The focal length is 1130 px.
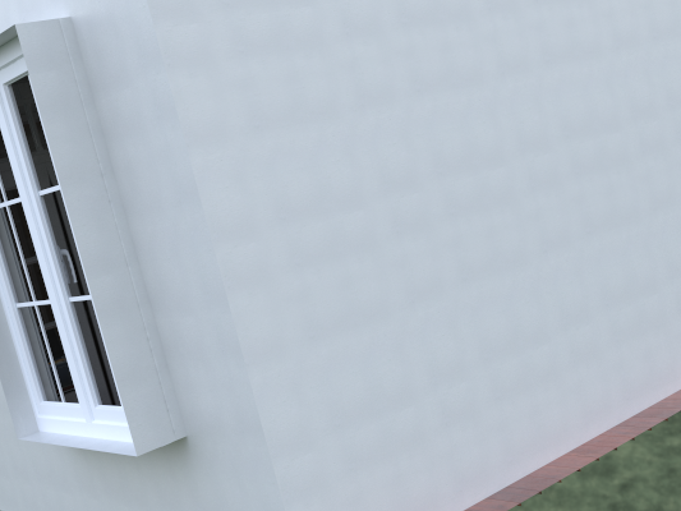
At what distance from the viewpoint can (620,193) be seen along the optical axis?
6187mm

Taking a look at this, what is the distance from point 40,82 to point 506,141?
2266mm

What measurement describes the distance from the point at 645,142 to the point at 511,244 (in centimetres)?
125

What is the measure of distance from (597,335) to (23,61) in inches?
126

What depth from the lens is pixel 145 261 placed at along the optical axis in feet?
17.0

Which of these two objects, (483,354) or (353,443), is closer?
(353,443)

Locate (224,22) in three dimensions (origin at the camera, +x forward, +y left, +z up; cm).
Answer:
(478, 49, 98)

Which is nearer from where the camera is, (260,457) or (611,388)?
(260,457)

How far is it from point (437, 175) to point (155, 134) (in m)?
1.39

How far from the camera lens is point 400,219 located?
5.26 metres

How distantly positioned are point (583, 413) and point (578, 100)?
167cm

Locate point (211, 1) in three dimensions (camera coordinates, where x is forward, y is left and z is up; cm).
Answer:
(476, 54, 106)

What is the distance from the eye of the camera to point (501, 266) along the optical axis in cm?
562

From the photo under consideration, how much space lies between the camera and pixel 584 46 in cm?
610

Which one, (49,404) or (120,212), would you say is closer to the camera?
(120,212)

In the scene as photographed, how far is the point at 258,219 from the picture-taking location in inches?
189

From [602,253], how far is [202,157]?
2451mm

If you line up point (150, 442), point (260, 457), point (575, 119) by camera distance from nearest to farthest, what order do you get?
point (260, 457) < point (150, 442) < point (575, 119)

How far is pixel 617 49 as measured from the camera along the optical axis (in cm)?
627

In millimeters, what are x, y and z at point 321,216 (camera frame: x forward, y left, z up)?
(5000, 83, 172)

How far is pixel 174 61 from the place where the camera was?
182 inches

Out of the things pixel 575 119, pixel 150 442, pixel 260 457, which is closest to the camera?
pixel 260 457

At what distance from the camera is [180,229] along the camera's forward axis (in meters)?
4.85
